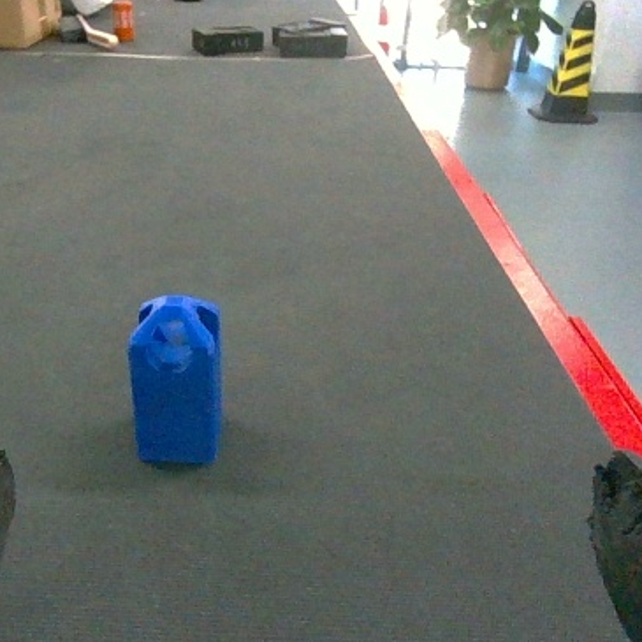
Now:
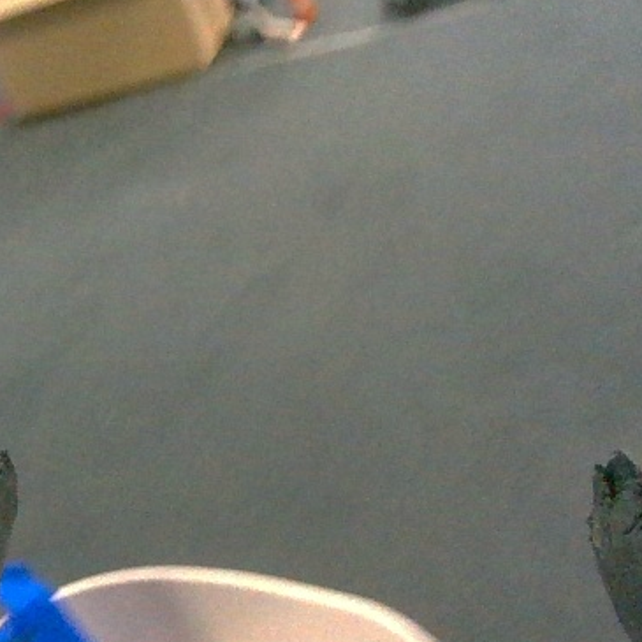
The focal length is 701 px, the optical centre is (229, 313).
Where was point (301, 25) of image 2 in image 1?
[118, 39]
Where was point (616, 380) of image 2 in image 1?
[257, 267]
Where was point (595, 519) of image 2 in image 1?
on the gripper
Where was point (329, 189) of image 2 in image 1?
[95, 138]
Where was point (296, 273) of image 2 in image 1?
[44, 182]
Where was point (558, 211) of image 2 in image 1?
[263, 179]
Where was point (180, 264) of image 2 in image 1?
out of view
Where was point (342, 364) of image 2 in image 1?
[57, 237]
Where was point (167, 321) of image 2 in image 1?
out of view
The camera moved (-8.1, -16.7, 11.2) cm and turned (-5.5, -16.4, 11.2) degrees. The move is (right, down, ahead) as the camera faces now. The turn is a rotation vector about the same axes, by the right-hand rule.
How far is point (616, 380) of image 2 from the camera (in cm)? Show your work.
Match in image 1: (257, 267)
Lens distortion: small
With the camera's turn undone = (257, 267) rotated by (5.5, 16.4, -11.2) degrees = (449, 169)
Disparity in y = 169 − 380 = -211 px
Pixels from centre = 169 − 313 = -144 px
Depth = (focal length × move down − pixels from centre × move ahead) ÷ disparity = (701 × (-16.7) − (-144) × 11.2) ÷ (-211) = (-11706.7 − (-1612.8)) ÷ (-211) = -10093.9 ÷ (-211) = 47.8 cm
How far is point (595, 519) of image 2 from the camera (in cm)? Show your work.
Match in image 1: it moves with the camera, so can't triangulate
Estimated depth ≈ 10.0 cm
